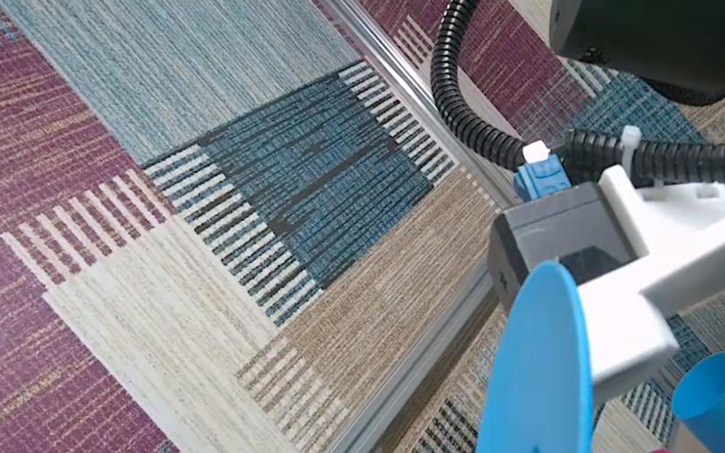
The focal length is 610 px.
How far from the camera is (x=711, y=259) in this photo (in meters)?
0.128

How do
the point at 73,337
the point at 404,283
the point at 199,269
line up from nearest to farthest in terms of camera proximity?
the point at 73,337 → the point at 199,269 → the point at 404,283

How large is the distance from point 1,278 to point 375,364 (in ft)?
1.154

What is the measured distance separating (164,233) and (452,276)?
1.180 feet

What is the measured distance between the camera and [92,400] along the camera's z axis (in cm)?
59.0

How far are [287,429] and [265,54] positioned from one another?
461mm

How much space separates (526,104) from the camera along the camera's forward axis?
0.870 metres

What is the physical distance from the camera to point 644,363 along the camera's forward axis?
0.121m

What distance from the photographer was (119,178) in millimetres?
689

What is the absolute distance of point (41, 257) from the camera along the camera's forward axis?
622 mm

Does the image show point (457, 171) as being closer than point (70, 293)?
No

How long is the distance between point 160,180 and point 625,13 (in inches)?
23.96

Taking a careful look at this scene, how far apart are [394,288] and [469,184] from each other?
24.0 centimetres

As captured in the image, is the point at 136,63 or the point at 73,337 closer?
the point at 73,337

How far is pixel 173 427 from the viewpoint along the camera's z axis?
609mm

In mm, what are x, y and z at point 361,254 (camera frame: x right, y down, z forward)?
(6, 30, 788)

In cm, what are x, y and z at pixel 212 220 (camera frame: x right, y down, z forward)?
(-15.0, -0.8, 71.5)

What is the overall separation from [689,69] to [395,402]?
1.752 ft

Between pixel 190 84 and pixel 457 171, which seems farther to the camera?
pixel 457 171

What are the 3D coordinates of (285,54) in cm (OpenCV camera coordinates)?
(-9.6, -22.5, 88.3)

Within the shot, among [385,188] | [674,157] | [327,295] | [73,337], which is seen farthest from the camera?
[385,188]

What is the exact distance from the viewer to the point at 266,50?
871 mm

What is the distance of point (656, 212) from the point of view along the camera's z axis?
0.455ft
